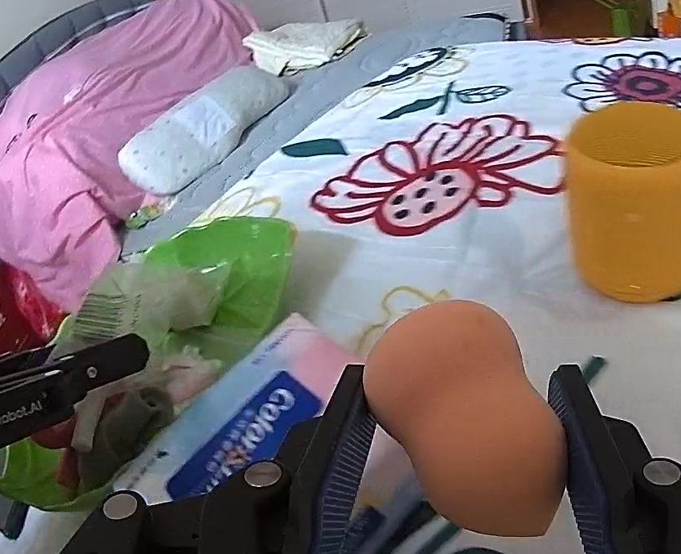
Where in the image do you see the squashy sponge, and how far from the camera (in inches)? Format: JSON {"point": [472, 407], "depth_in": 4}
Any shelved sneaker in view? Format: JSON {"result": false}
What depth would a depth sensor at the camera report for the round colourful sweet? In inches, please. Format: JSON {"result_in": null}
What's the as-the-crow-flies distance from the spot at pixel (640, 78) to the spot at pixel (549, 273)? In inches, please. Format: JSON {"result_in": 11}
